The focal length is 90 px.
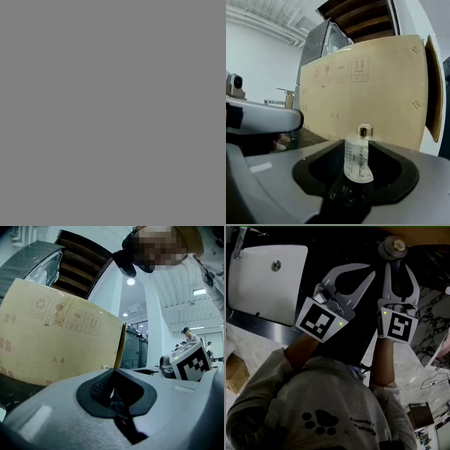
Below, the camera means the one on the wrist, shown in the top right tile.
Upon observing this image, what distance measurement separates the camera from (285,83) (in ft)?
7.239

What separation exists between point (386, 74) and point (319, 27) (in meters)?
1.197

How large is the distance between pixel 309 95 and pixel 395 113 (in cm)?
31.8

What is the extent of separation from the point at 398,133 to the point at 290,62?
2902 millimetres

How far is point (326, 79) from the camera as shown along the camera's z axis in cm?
27.4

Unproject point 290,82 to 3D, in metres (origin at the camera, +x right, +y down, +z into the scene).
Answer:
(-1.402, -0.790, 2.297)

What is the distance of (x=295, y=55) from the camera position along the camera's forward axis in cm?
219.1

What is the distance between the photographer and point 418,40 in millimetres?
95

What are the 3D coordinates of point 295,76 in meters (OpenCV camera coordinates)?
(-1.297, -1.012, 2.381)

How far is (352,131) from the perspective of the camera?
0.241m

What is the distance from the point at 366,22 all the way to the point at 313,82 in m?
1.678

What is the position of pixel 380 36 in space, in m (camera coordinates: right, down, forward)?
(0.694, -1.332, 1.035)

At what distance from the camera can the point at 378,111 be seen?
0.605ft

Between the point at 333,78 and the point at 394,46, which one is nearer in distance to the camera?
the point at 394,46

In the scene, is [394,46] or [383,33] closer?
[394,46]

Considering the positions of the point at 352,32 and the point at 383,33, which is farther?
the point at 352,32

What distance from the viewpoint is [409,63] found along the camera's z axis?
12.3 cm

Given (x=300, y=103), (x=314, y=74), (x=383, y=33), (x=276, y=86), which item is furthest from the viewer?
(x=276, y=86)

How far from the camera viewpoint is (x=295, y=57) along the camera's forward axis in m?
2.215

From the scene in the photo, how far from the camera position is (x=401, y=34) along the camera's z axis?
96.8 centimetres

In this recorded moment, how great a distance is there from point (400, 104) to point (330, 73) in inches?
8.73

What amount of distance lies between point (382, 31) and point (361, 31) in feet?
1.342

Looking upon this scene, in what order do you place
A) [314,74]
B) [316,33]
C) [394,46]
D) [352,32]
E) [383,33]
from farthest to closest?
1. [352,32]
2. [383,33]
3. [316,33]
4. [314,74]
5. [394,46]
